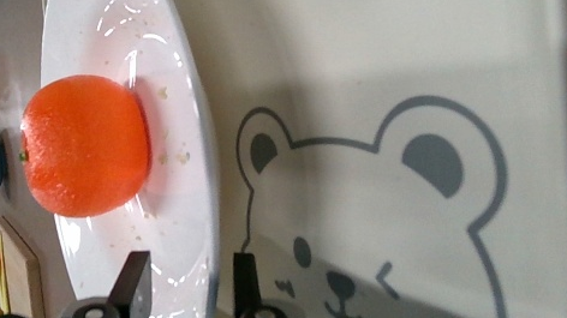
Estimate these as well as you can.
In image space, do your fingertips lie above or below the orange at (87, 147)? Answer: below
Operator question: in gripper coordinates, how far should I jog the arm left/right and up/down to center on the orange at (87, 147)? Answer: left by 55 millimeters and up by 35 millimeters
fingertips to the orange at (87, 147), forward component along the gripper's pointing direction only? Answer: 69 millimeters
